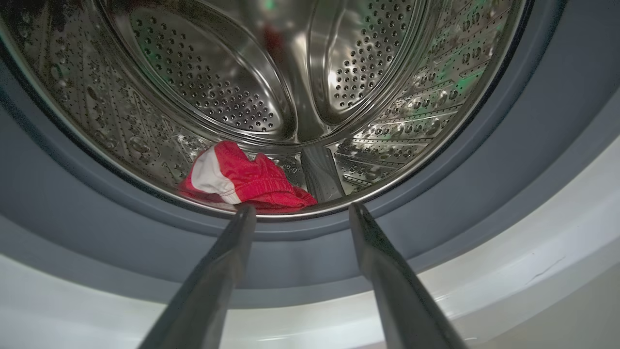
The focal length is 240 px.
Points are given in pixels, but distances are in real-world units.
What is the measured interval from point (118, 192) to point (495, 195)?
9.68 inches

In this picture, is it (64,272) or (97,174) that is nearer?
(64,272)

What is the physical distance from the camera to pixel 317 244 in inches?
7.42

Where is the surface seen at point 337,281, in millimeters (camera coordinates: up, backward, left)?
(-78, -165, -20)

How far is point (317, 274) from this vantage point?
0.170 metres

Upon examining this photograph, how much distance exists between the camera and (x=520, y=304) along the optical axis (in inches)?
6.58

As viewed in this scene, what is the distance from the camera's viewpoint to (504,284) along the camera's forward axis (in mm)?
159

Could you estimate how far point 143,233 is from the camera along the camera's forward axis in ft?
0.502

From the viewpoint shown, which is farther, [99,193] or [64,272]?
[99,193]

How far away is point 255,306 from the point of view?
151 mm

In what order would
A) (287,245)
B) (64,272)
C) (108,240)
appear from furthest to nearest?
(287,245)
(108,240)
(64,272)

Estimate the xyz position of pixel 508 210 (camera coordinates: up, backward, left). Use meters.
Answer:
(-0.024, -0.137, -0.118)

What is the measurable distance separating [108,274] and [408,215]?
194mm

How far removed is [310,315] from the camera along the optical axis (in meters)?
0.158

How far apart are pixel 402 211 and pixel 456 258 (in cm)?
4.8

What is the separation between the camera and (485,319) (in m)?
0.177

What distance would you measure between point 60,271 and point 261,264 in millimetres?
111
